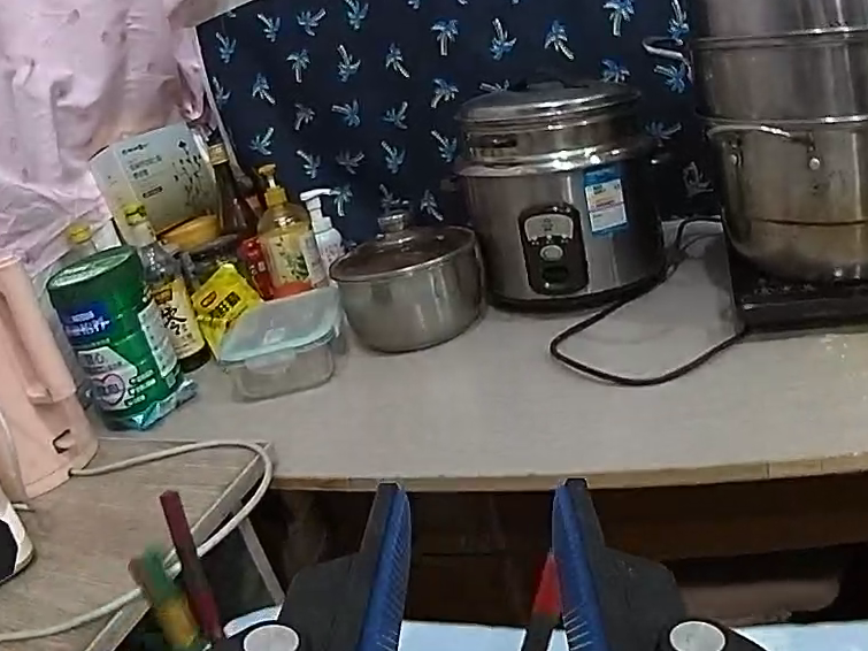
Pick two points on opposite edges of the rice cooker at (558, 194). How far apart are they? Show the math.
True size ≈ 23.0 cm
Opposite edges: (465, 201), (653, 187)
Size in pixels = √((653 - 465)² + (201 - 187)²) = 189 px
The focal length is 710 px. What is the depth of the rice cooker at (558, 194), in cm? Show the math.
Distance from the camera = focal length × true size / size in pixels = 710 × 23.0 / 189 = 86.4 cm
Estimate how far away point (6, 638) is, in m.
0.426
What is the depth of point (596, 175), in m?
0.795
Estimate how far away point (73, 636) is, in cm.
42.9
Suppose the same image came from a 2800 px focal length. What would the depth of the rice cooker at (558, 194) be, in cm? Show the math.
Distance from the camera = focal length × true size / size in pixels = 2800 × 23.0 / 189 = 340.7 cm
